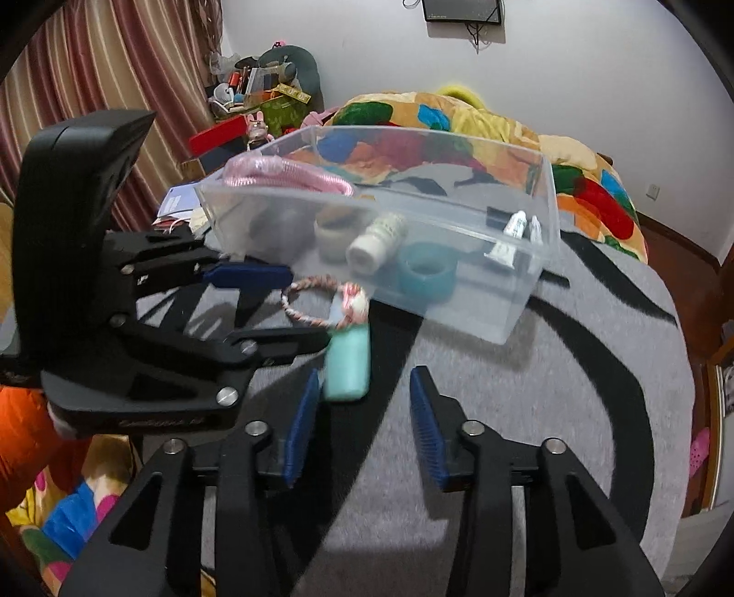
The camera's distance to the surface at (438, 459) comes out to 7 cm.
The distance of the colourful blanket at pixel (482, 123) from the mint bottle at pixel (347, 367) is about 79 cm.
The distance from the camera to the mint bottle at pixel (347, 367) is 14 cm.
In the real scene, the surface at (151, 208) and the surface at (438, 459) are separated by 193 cm, point to point.
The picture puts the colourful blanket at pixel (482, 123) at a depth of 61 cm.
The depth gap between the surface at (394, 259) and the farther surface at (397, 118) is 46 cm.
